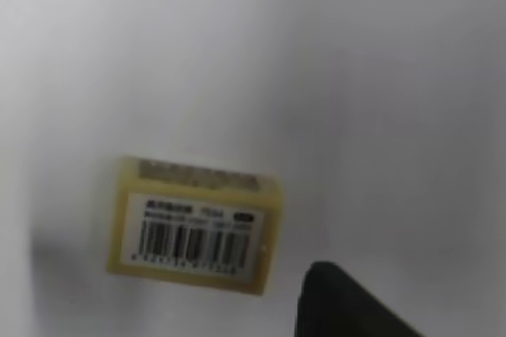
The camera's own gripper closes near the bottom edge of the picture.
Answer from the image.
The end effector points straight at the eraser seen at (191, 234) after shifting 8 mm right and 11 mm up.
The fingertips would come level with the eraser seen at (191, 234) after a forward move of 11 mm.
